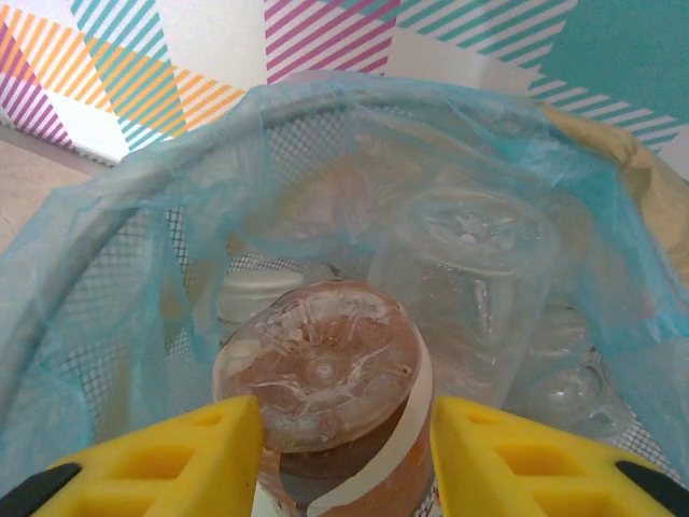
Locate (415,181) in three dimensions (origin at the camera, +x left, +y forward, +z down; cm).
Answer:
(-3.2, 18.1, -3.4)

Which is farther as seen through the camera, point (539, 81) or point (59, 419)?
point (539, 81)

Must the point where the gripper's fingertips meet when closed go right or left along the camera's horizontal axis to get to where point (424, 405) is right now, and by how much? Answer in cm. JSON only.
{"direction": "right", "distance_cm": 1.8}

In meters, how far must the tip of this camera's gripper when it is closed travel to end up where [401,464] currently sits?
0.016

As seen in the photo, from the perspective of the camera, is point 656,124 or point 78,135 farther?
point 78,135

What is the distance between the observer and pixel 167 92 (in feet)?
1.217

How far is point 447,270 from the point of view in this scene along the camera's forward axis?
194 millimetres

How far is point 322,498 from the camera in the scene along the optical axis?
0.298ft

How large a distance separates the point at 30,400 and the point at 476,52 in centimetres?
26.3

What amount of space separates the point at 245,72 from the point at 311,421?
0.981ft

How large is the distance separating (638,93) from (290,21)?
212 mm

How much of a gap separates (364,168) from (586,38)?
150 mm

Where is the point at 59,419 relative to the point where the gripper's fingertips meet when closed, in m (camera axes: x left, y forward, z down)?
(0.071, 0.012, 0.005)

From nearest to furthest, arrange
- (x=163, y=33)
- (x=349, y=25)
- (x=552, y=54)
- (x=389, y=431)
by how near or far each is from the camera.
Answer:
(x=389, y=431), (x=552, y=54), (x=349, y=25), (x=163, y=33)

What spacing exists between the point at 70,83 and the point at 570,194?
45.5cm

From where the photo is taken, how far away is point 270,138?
0.152 metres

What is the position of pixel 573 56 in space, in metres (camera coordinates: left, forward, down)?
(-0.127, 0.228, -0.111)

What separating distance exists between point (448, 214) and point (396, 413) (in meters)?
0.114

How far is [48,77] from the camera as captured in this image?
417 mm

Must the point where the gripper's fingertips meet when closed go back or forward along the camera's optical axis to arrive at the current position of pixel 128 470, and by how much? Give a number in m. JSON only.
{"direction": "back", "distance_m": 0.028}

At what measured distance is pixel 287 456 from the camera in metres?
0.090

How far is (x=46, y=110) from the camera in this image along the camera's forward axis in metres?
0.464

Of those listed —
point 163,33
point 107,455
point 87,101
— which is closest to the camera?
point 107,455

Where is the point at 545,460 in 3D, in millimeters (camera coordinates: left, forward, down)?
(-34, 70, 34)

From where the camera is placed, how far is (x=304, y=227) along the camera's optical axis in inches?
6.69

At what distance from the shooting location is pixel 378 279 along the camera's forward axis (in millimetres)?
195
